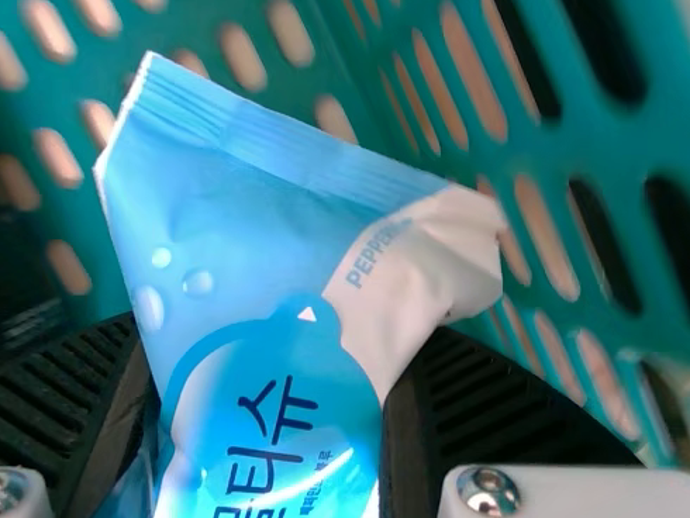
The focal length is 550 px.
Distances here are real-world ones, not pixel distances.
The point at (180, 408) from the point at (7, 37), distance?
0.158 m
The point at (68, 97) from the point at (303, 42), distance?
0.083 m
The point at (506, 451) from the point at (279, 451), distance?
0.038 m
what depth is the point at (37, 118) at
0.184 m
Given the point at (506, 451) and the point at (7, 37), return the one closer to the camera.
The point at (506, 451)
